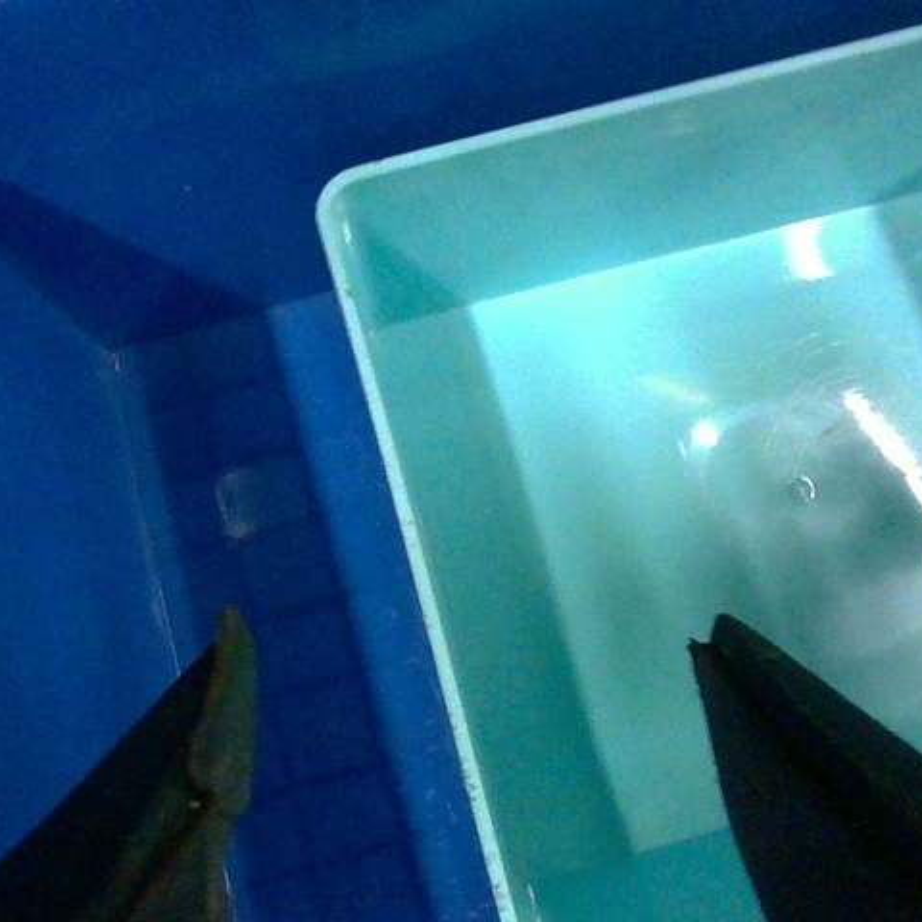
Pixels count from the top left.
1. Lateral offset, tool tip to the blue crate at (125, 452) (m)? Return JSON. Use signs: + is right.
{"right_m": -0.119}
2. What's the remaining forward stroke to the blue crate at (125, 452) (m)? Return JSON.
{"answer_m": 0.195}
